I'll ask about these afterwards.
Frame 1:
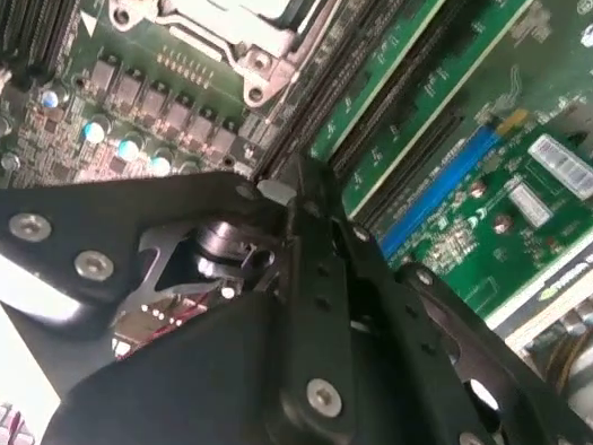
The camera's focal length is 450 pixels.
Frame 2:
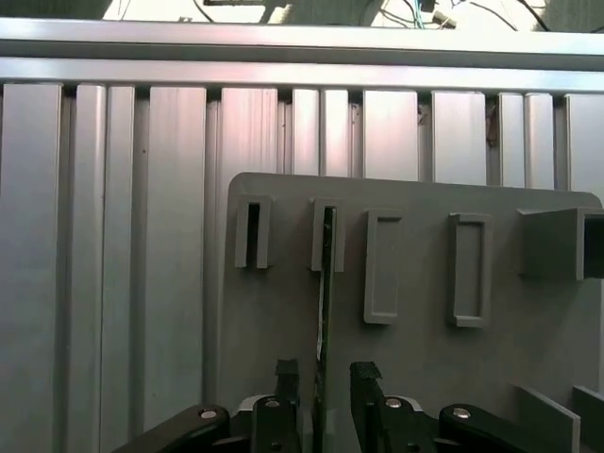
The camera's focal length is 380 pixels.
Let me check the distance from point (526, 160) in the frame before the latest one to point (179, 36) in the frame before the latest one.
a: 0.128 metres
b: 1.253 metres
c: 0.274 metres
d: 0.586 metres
a
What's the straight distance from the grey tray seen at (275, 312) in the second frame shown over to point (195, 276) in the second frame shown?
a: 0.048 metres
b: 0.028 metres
a
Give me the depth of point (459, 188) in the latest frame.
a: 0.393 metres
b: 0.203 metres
b
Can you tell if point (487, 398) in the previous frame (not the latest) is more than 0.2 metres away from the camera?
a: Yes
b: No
b
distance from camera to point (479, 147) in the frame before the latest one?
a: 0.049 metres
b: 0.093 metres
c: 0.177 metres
c
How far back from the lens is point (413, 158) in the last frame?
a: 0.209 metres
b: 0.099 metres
a
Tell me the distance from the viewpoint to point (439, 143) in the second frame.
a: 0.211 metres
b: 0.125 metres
a
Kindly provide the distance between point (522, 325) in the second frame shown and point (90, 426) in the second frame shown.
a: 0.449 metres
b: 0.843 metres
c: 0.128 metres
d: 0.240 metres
d
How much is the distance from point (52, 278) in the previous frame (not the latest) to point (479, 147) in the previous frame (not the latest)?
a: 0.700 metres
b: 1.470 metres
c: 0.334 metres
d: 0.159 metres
d
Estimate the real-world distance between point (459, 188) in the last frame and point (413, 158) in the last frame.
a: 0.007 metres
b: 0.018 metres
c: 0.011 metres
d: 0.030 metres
d
